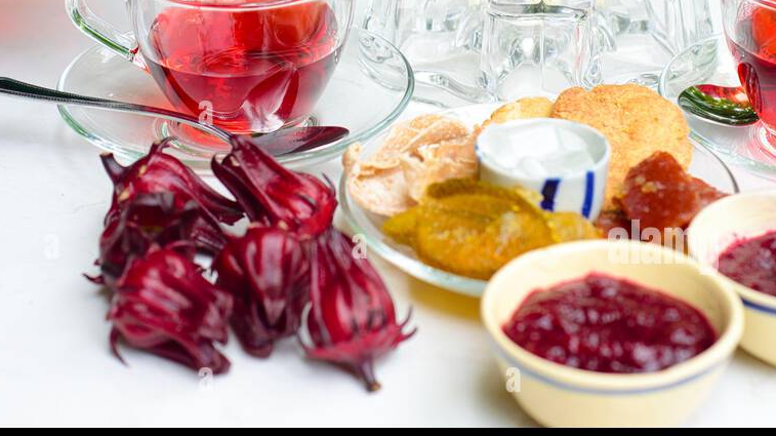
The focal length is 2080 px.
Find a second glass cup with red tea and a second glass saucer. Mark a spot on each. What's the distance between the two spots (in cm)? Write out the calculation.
Second glass cup with red tea: at (231, 13), depth: about 81.2 cm
Second glass saucer: at (332, 107), depth: about 85.6 cm
Gap across the image: about 5.5 cm
Depth gap = 85.6 - 81.2 = 4.4 cm
Distance = sqrt(gap across the image^2 + depth gap^2) = sqrt(5.5^2 + 4.4^2) = 7.0 cm
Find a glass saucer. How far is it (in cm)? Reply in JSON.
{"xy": [454, 280], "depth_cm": 71.7}
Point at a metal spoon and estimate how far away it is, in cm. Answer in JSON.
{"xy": [162, 114], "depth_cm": 81.7}
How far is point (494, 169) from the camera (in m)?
0.74
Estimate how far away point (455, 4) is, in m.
0.90
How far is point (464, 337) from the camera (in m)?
0.72
